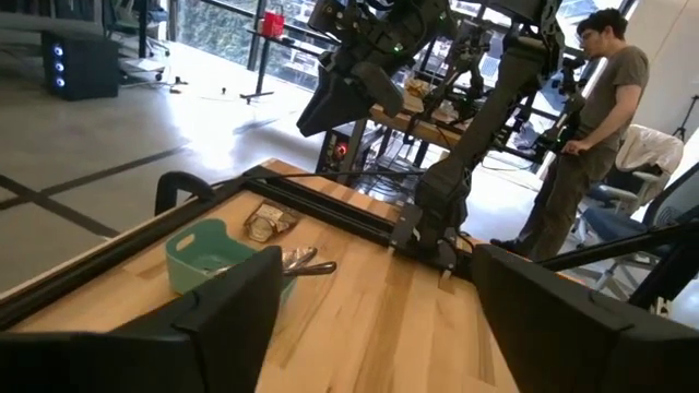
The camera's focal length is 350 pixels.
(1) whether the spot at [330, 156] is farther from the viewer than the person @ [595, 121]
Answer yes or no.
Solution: Yes.
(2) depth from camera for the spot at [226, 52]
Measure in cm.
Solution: 467.0
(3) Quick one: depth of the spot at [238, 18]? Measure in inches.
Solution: 176.7
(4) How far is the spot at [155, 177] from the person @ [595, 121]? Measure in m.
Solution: 2.649
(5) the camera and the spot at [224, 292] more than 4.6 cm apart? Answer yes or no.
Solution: Yes.
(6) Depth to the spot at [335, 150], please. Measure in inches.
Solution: 101.6
